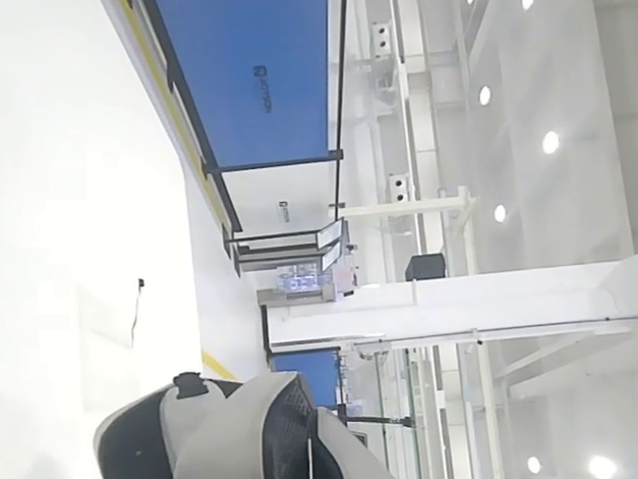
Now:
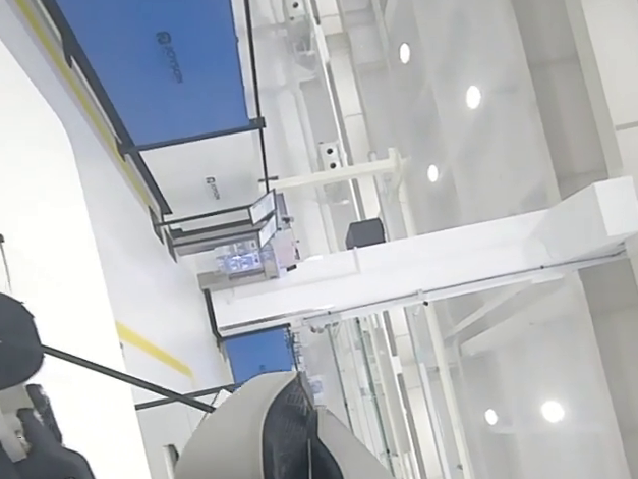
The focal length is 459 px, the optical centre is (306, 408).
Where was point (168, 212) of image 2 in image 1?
[238, 230]
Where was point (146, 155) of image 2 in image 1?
[227, 176]
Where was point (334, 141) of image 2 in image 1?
[404, 174]
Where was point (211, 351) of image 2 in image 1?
[260, 364]
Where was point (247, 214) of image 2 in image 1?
[313, 238]
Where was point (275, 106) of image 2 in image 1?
[351, 137]
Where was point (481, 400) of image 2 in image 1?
[526, 446]
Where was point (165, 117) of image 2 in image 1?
[249, 143]
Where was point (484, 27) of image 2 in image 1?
[571, 76]
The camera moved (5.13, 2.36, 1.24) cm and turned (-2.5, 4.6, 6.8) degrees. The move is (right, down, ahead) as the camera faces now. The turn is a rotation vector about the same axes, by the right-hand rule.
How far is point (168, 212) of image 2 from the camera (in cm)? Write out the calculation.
Match in image 1: (238, 230)
Lens distortion: small
Corrected for the turn = (238, 230) rotated by (2.5, -4.6, -6.8) degrees = (176, 215)
Shift in x = 176 − 168 = 8 px, too small to triangulate
Depth by eye ≈ 405.9 cm
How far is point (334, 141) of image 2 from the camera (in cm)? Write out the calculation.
Match in image 1: (404, 174)
Lens distortion: small
Corrected for the turn = (404, 174) rotated by (2.5, -4.6, -6.8) degrees = (338, 143)
Shift in x = 338 − 334 = 4 px, too small to triangulate
Depth by eye ≈ 450.6 cm
